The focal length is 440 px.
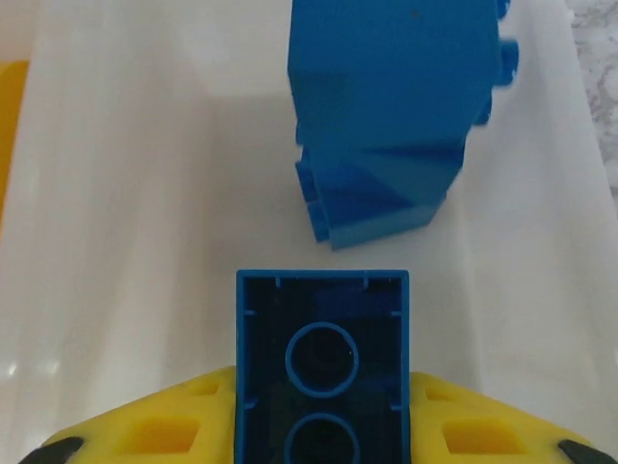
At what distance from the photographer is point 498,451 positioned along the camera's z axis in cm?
7.0

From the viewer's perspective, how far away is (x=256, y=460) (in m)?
0.079

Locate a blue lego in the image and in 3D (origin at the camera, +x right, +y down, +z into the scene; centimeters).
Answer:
[320, 379], at (0.2, 2.8, 8.4)

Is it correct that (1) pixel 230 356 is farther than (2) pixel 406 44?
Yes

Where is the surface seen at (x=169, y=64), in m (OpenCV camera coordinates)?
(-0.046, -0.055, 0.144)

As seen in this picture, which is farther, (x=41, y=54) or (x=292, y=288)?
(x=41, y=54)

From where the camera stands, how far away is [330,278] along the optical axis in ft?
0.267

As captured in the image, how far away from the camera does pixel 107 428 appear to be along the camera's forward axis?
0.223ft

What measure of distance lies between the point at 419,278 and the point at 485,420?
3.68 inches

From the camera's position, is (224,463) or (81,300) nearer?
(224,463)

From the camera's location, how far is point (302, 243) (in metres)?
0.169

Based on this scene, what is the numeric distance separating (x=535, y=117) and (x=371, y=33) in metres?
0.051

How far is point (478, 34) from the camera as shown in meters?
0.078

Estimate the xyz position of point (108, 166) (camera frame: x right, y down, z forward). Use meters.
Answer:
(-0.048, -0.016, 0.107)

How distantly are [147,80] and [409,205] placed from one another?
0.087m

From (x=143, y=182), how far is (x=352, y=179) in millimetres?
60

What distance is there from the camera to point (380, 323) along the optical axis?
8.4cm

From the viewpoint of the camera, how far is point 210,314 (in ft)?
0.543
